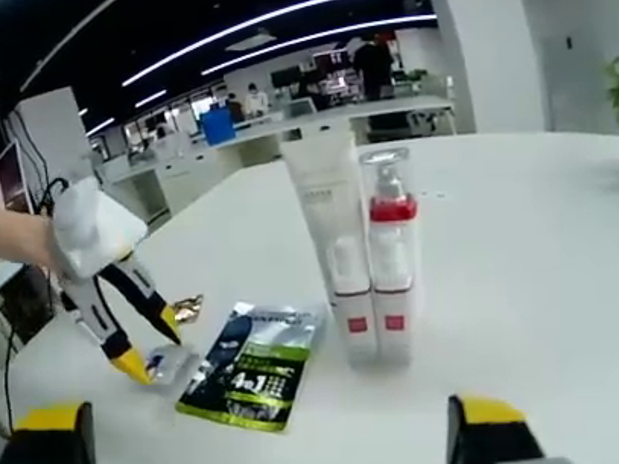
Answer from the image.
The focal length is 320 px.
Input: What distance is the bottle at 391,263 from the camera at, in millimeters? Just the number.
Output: 215
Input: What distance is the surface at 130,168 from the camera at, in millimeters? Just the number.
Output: 3244
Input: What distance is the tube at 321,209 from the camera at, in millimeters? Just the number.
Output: 257
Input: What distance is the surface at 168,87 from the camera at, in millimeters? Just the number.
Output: 5098
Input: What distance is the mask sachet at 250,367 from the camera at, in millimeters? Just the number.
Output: 280
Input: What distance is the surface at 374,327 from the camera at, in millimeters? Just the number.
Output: 235
